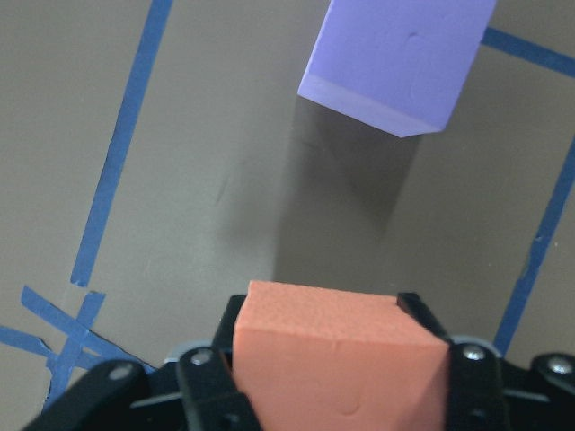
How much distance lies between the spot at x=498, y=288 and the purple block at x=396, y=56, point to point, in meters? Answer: 0.15 m
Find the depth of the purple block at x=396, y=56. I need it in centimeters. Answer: 17 cm
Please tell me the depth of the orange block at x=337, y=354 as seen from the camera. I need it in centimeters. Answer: 12 cm
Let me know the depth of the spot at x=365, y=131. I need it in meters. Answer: 0.23 m
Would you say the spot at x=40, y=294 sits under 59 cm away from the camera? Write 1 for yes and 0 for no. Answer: 1
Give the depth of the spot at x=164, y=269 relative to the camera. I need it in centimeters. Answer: 24 cm
